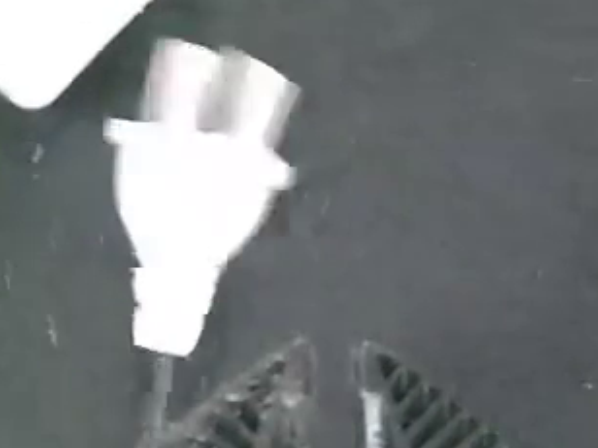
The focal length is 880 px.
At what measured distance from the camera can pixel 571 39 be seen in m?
0.17

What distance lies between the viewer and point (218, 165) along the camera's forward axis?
0.513 ft

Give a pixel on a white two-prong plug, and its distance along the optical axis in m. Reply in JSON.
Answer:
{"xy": [197, 191], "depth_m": 0.157}

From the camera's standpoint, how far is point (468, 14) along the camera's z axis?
169mm

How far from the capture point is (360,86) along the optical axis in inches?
6.57

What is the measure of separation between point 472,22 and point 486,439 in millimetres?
92

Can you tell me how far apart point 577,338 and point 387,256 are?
0.162 ft

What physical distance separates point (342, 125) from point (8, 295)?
0.07 metres

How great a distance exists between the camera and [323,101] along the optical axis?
166mm

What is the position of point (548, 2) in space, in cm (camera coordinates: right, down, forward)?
(4.9, -4.4, 17.1)

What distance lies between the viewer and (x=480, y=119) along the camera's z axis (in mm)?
173

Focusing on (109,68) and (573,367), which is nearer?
(109,68)

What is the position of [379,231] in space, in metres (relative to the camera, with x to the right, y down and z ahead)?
(0.016, 0.002, 0.174)

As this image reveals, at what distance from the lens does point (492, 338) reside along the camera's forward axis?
7.23 inches

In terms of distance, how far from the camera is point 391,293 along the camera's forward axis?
17.7 cm

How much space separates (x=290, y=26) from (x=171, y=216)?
0.04m

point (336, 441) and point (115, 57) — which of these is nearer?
point (115, 57)
